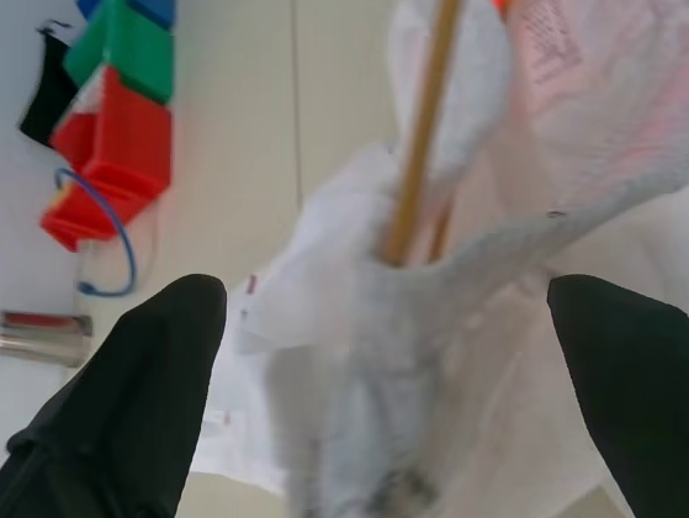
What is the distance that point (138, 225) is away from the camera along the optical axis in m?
0.53

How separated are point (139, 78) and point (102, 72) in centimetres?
4.2

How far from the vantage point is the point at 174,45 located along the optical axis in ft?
1.93

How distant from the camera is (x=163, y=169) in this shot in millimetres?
500

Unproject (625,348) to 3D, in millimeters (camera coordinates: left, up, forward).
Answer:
(-44, -14, 75)

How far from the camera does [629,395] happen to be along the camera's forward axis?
7.4 centimetres

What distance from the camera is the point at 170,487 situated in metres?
0.07

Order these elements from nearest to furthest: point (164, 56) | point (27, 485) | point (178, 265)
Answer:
1. point (27, 485)
2. point (178, 265)
3. point (164, 56)

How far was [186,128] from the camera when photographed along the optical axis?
509mm

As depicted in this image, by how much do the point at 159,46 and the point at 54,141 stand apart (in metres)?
0.17

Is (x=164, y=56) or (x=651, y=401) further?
(x=164, y=56)

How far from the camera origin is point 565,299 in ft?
0.31

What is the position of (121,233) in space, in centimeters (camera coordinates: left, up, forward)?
(20.8, 2.4, 45.2)

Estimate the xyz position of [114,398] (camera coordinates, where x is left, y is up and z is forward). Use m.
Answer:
(0.029, -0.017, 0.060)

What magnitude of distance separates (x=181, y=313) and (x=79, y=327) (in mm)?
554

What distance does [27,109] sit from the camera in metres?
0.61

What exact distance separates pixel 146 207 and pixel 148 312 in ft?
1.63

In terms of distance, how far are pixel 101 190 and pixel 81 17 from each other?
392 millimetres

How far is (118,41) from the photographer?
51.6 cm

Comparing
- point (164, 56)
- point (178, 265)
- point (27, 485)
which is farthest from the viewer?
point (164, 56)

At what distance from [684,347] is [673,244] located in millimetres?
123

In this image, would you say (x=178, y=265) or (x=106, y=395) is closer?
(x=106, y=395)

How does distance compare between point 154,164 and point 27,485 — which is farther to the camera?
point 154,164
